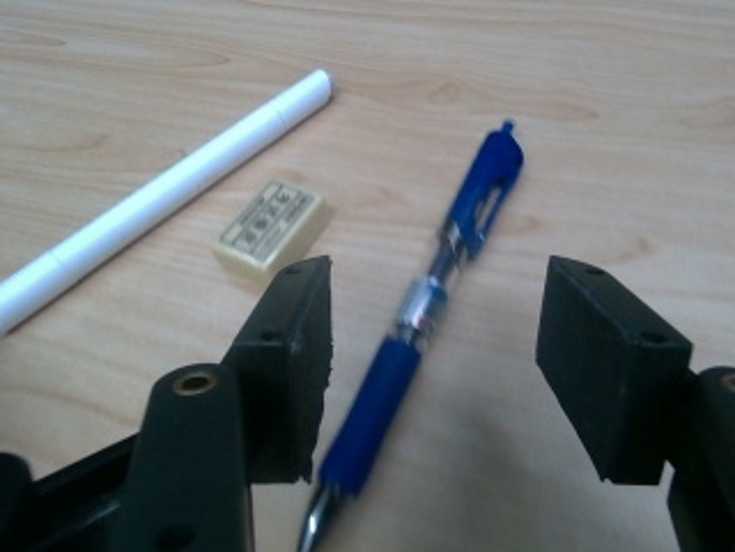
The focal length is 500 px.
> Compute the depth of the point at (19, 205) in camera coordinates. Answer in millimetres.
Around 194 mm.
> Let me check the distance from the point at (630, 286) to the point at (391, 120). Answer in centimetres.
Around 10.7 cm.
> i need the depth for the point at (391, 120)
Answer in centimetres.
Around 19.5 cm.
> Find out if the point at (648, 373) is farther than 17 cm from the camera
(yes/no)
No.
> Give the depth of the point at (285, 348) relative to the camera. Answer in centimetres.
Around 7.2 cm.
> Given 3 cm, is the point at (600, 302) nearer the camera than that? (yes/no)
No.
